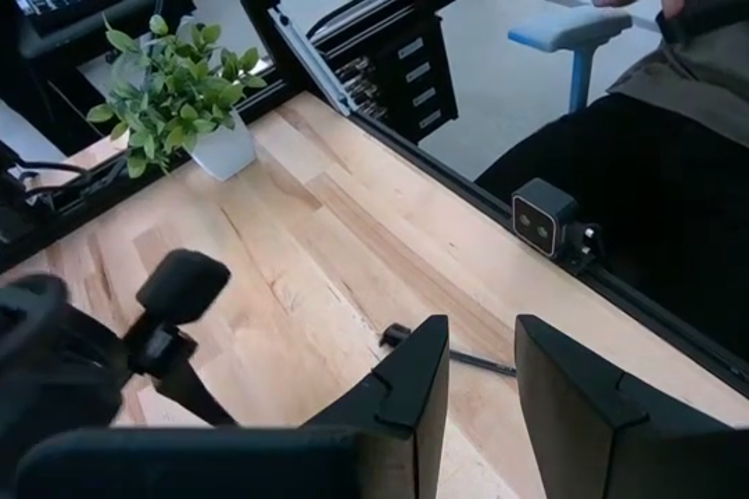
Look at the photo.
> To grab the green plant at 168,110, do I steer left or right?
left
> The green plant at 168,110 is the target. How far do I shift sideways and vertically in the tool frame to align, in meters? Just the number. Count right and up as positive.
(-0.274, 0.039)
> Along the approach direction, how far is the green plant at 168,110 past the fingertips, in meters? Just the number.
0.350
